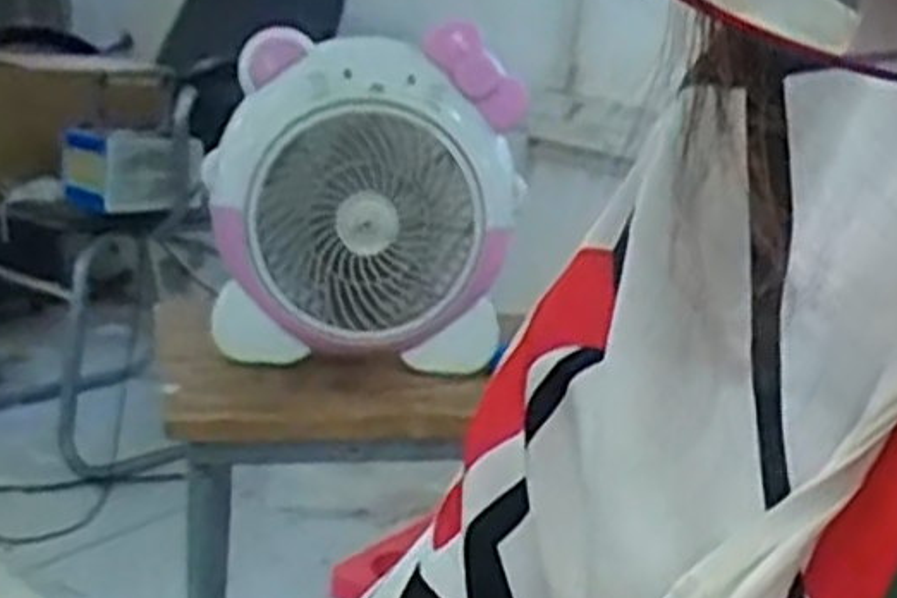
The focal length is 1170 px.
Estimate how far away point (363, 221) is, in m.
0.933
